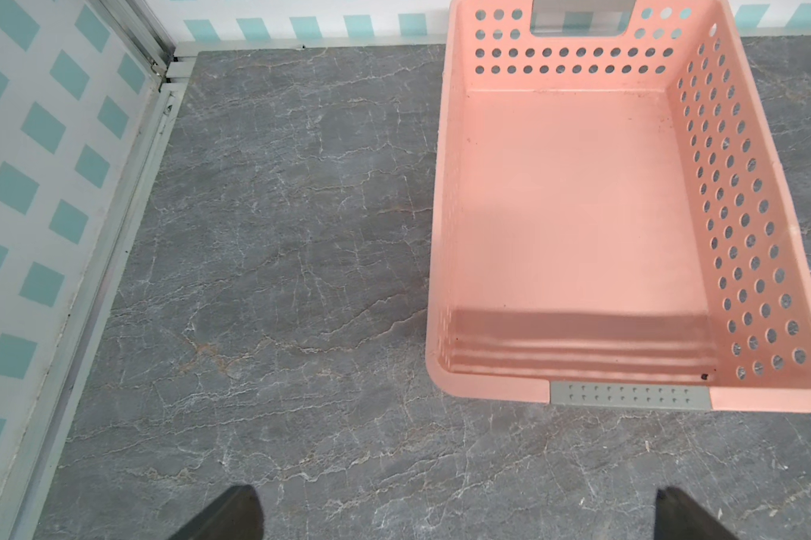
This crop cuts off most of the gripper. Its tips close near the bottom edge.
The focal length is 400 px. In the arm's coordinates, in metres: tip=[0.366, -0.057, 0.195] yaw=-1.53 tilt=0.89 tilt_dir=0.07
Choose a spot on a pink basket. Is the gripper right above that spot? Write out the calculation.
Pink basket: pixel (622, 287)
Spot straight below the gripper: (461, 489)
Offset right in the picture ≈ 0.126 m
Offset up in the picture ≈ 0.130 m
Picture right, in the arm's axes = (cos(yaw), sin(yaw)) = (cos(-1.53), sin(-1.53)) = (0.041, -0.999)
Picture up, in the arm's axes = (-sin(yaw), cos(yaw)) = (0.999, 0.041)
Move = offset right · picture right + offset up · picture up = 0.126 · (0.041, -0.999) + 0.130 · (0.999, 0.041) = (0.135, -0.121) m
Goal = tip + move = (0.366, -0.057) + (0.135, -0.121) = (0.501, -0.178) m
Distance to move = √(0.135² + (-0.121)²) = 0.181 m
Lined up (within 0.02 m)? 0.181 ≥ 0.02, so no
